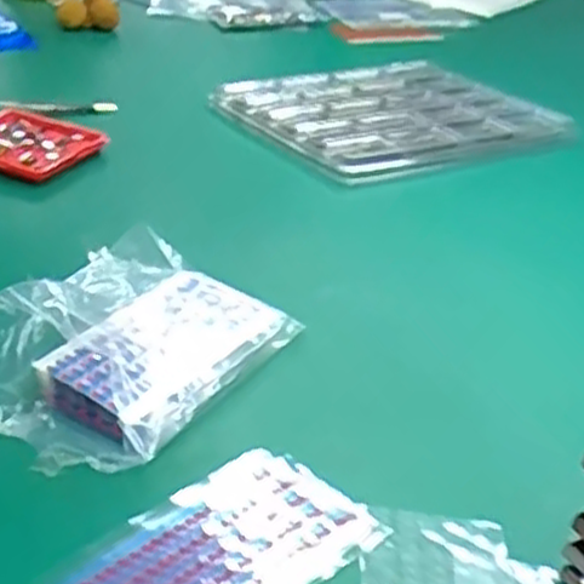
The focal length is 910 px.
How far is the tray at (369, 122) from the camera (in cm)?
84.0
